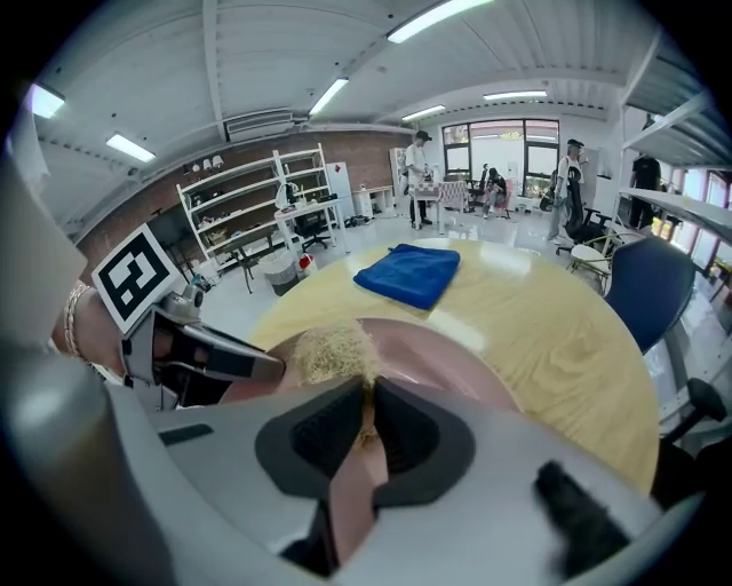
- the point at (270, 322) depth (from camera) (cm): 26.1
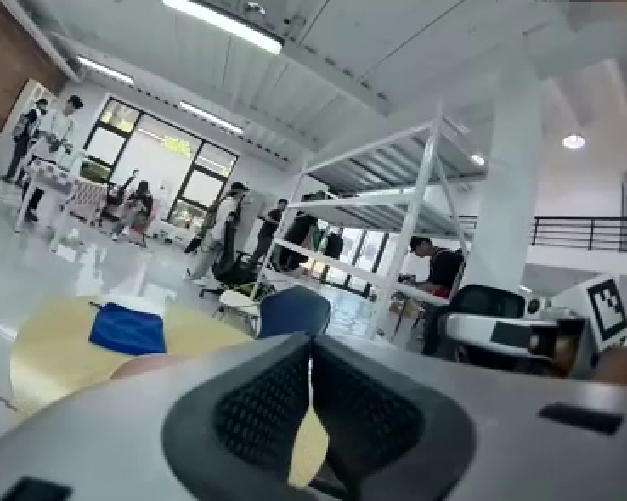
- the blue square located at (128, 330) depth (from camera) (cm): 45.7
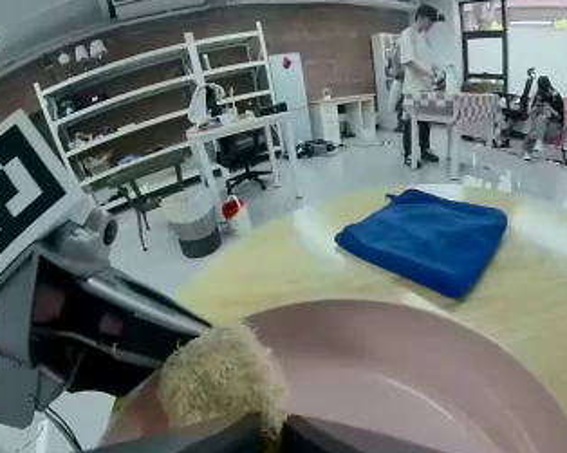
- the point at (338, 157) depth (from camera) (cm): 383.9
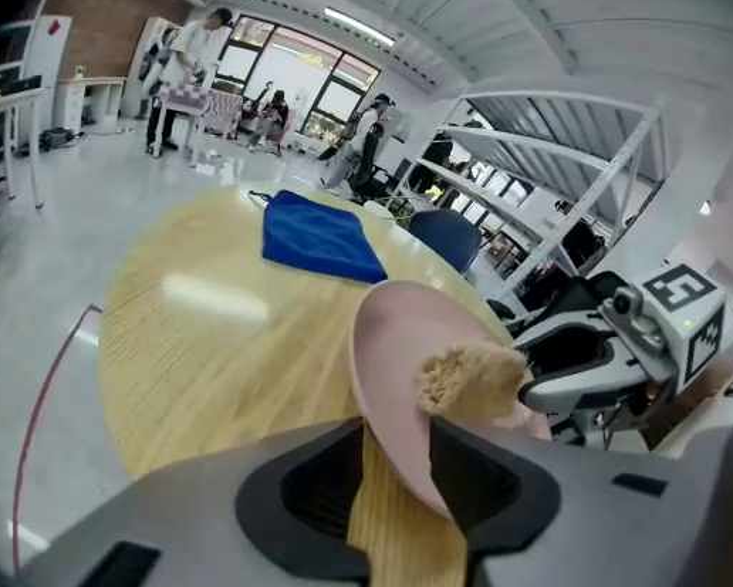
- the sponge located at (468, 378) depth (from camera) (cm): 13.0
